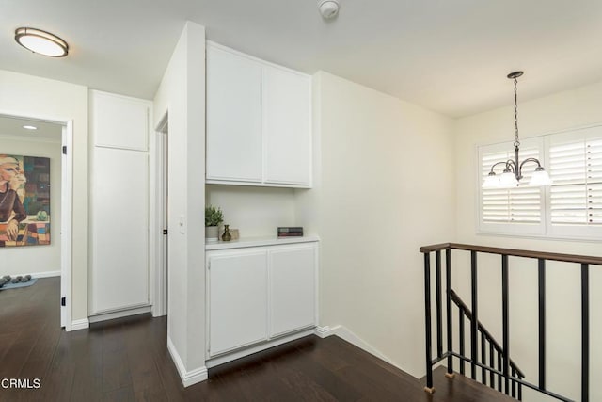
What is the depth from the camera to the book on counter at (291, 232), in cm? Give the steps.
Edge pixels: (277, 232), (303, 231)
Physical size parallel to the image plane ≈ 25.8 cm
Apparent size = √((303 − 277)² + (232 − 231)²) = 26 px
Focal length ≈ 290 px
Distance from the camera = focal length × physical size / apparent size = 290 × 25.8 / 26 = 287.8 cm
